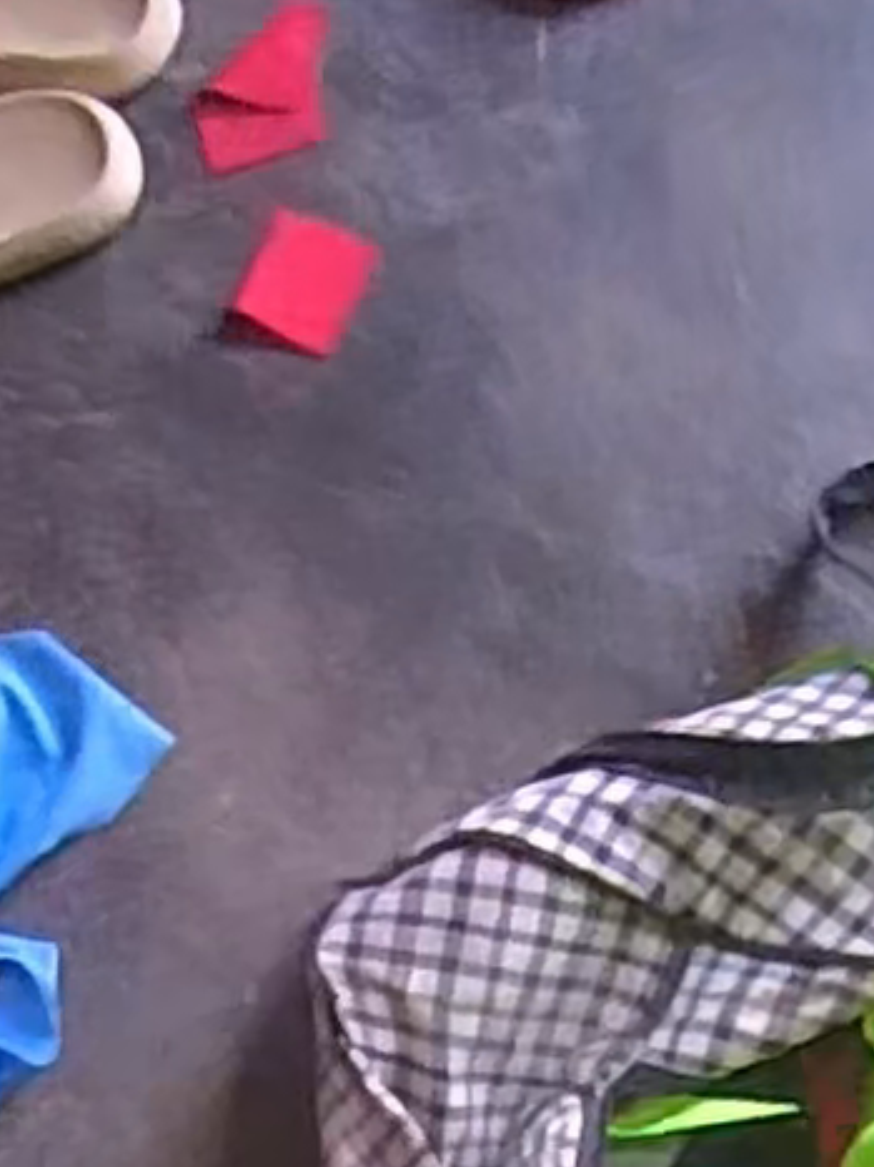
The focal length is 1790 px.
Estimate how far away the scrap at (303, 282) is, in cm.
79.9
